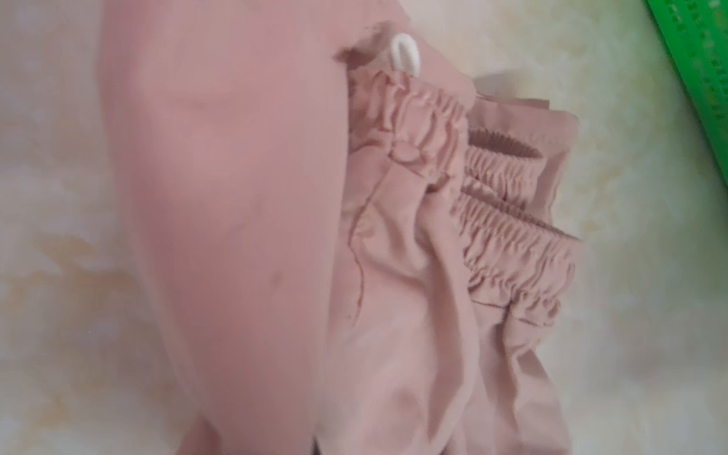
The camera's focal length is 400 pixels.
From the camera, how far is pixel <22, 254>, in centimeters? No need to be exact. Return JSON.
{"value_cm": 16}

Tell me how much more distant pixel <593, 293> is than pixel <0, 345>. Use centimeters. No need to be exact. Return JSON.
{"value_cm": 18}

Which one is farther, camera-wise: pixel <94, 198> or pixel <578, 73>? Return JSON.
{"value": "pixel <578, 73>"}

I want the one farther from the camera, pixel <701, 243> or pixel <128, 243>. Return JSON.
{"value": "pixel <701, 243>"}

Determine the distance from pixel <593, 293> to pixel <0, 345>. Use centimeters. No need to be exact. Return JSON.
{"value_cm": 37}

